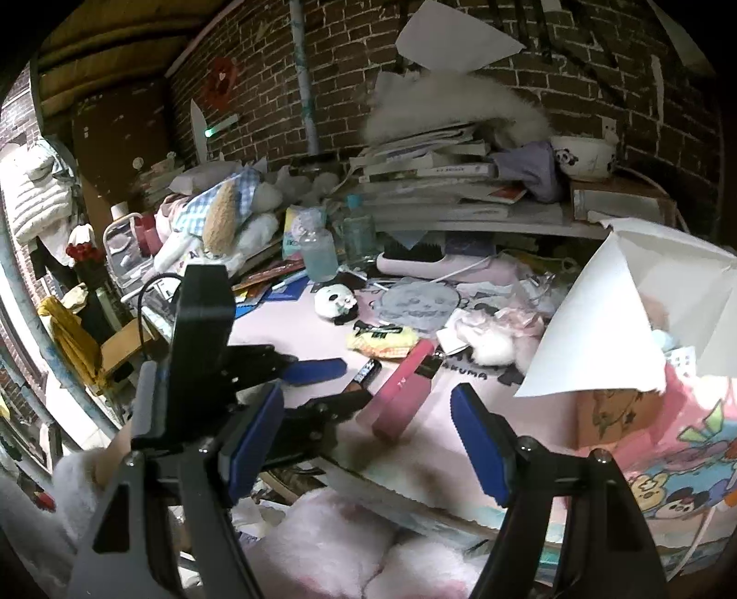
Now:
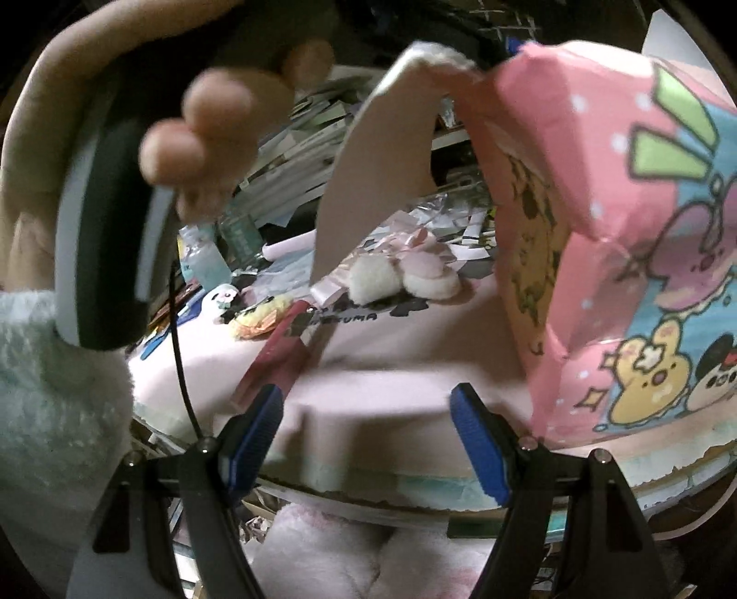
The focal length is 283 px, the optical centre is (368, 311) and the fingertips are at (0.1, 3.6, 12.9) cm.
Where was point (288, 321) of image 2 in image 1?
[417, 360]
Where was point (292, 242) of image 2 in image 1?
[410, 265]
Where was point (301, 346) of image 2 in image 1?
[429, 387]
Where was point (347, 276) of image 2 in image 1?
[476, 339]
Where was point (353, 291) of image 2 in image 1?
[479, 354]
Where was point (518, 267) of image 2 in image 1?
[603, 395]
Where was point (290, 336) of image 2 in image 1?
[421, 376]
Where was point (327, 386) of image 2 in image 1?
[442, 426]
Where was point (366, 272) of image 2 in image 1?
[494, 343]
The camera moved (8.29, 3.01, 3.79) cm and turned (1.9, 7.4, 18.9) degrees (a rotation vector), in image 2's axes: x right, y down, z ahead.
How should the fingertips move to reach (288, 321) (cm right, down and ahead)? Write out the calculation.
In image 1: (417, 360)
Lens distortion: small
With the camera's turn undone = (417, 360) rotated by (-1.9, -7.4, -18.9) degrees = (395, 356)
Disparity in x = 395 - 288 = 107 px
Pixels from centre = 395 - 368 = 27 px
Depth = (focal length · move right - pixels from centre · move ahead) / disparity = (283 · 8.29 - 27 · 3.79) / 107 = (2346.07 - 102.33) / 107 = 2243.74 / 107 = 21.0 cm
Right of the camera ≈ -6.1 cm
Down from the camera ≈ 0.8 cm
Offset = (right, down, depth) - fingertips = (-6.1, 0.8, 21.0) - (0.1, 3.6, 12.9) = (-6.2, -2.8, 8.1) cm
Would the fingertips close on that exact spot? no
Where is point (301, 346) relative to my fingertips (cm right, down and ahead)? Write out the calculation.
In image 1: (429, 387)
Lens distortion: small
With the camera's turn undone = (429, 387) rotated by (-1.9, -7.4, -18.9) degrees = (415, 377)
Disparity in x = 415 - 301 = 114 px
Pixels from centre = 415 - 368 = 47 px
Depth = (focal length · move right - pixels from centre · move ahead) / disparity = (283 · 8.29 - 47 · 3.79) / 114 = (2346.07 - 178.13) / 114 = 2167.94 / 114 = 19.0 cm
Right of the camera = (x - centre x) · depth / focal length = (301 - 368) · 19.0 / 283 = -4.5 cm
Down from the camera = (y - centre y) · depth / focal length = (346 - 311) · 19.0 / 283 = 2.3 cm
Offset = (right, down, depth) - fingertips = (-4.5, 2.3, 19.0) - (0.1, 3.6, 12.9) = (-4.6, -1.3, 6.1) cm
Would the fingertips close on that exact spot? no
